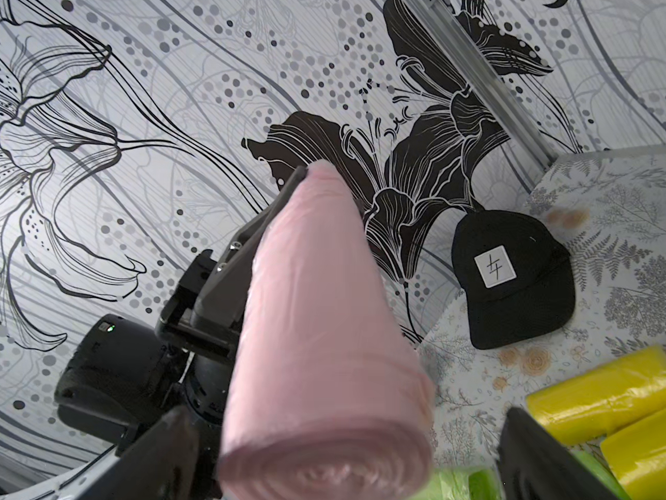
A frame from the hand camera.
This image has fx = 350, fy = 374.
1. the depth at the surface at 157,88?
Estimated at 0.557 m.
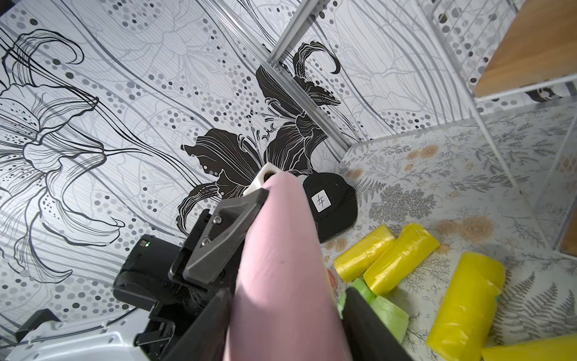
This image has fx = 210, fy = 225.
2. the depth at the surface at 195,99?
Estimated at 0.660 m.
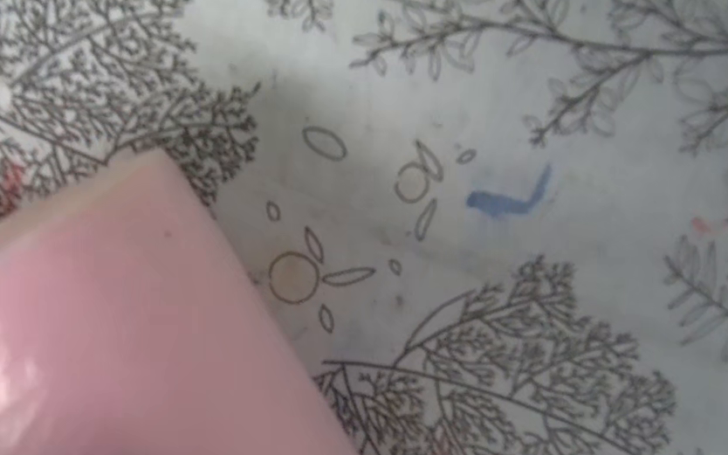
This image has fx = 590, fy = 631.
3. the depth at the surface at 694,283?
Estimated at 0.119 m.
